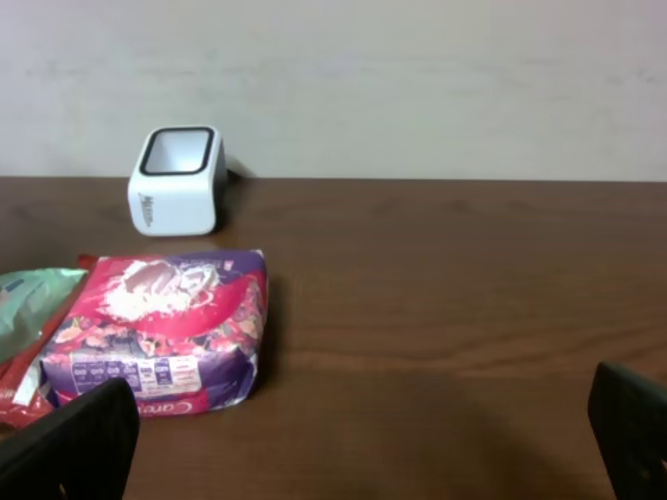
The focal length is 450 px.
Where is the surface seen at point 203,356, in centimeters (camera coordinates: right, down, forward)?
(-7.5, 6.2, 26.6)

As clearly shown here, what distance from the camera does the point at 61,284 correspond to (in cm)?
36.0

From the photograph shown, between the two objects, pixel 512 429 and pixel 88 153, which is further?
pixel 88 153

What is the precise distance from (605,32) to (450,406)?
46.4cm

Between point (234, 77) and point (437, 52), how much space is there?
244 millimetres

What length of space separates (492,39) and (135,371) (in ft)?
1.611

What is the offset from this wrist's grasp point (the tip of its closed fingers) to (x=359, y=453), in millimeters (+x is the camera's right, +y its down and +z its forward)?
(11, 85, 169)

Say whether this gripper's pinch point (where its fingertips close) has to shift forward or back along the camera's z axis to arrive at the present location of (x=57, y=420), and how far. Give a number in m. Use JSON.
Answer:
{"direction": "back", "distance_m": 0.017}

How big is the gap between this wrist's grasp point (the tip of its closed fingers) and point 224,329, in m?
0.198

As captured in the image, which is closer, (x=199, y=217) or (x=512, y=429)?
(x=512, y=429)

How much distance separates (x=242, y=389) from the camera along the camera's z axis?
290mm

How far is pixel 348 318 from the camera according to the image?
367 millimetres

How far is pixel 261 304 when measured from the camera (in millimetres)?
312

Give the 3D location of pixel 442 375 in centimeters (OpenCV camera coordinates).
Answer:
(7.6, 8.7, 31.0)

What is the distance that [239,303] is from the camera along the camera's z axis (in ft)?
0.978

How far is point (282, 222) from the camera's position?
508 millimetres

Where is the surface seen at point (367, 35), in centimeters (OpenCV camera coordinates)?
(3.9, -24.6, 51.3)

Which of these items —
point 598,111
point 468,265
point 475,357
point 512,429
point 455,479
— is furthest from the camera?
point 598,111

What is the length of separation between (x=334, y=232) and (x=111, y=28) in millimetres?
359

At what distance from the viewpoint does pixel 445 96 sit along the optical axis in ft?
1.774

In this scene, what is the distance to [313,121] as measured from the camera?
572 mm

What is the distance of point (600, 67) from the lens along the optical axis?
1.670ft

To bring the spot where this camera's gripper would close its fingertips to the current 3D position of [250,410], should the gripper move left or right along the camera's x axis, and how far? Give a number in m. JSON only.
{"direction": "left", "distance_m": 0.057}

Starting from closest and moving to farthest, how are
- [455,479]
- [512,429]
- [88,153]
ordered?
[455,479] < [512,429] < [88,153]

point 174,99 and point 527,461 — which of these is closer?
point 527,461

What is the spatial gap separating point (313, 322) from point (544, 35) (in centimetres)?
41.8

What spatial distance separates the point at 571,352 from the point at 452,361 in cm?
9.0
